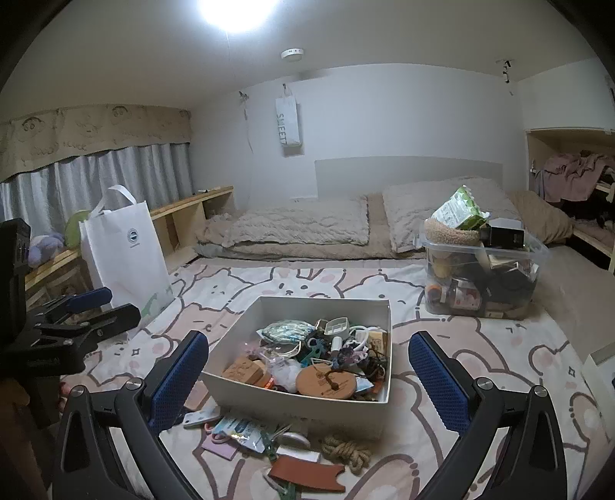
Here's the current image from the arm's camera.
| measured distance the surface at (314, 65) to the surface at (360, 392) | 146.6 centimetres |
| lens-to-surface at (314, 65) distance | 98.1 centimetres |
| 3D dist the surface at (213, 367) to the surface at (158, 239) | 108.6 centimetres |
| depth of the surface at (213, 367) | 38.5 centimetres |
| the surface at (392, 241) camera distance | 93.5 centimetres |
